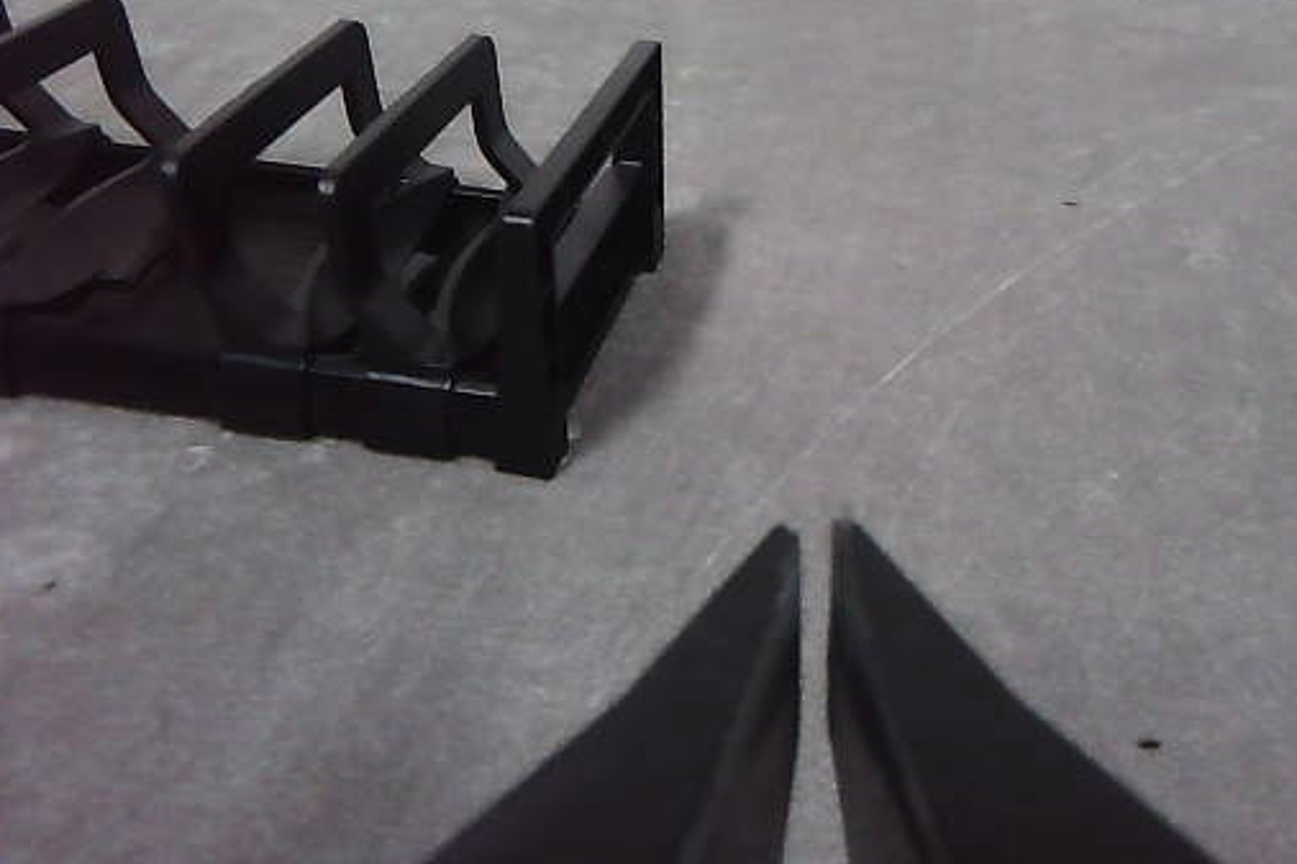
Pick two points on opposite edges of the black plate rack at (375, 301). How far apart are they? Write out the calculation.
True size ≈ 12.0 cm
Edges: (286, 434), (323, 33)
Size in the image = √((323 − 286)² + (434 − 33)²) = 403 px
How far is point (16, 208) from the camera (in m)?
0.36
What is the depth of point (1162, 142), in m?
0.51
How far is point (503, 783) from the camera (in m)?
0.23
